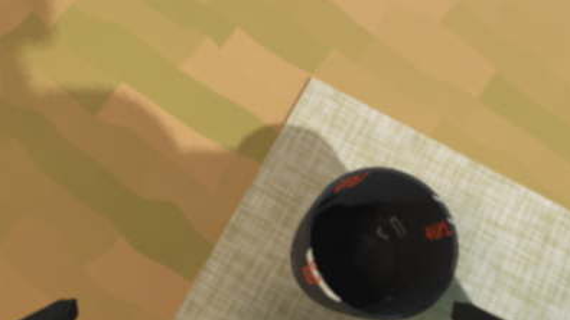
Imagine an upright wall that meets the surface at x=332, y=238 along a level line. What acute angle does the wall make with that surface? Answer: 90 degrees
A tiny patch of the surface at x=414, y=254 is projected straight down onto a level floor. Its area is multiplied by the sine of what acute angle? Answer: 2 degrees
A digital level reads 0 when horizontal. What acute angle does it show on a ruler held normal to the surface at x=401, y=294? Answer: 2 degrees
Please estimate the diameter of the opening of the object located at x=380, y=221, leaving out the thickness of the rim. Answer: 5.0 cm
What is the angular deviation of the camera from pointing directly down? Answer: 19 degrees
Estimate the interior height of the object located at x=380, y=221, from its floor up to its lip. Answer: 5.7 cm
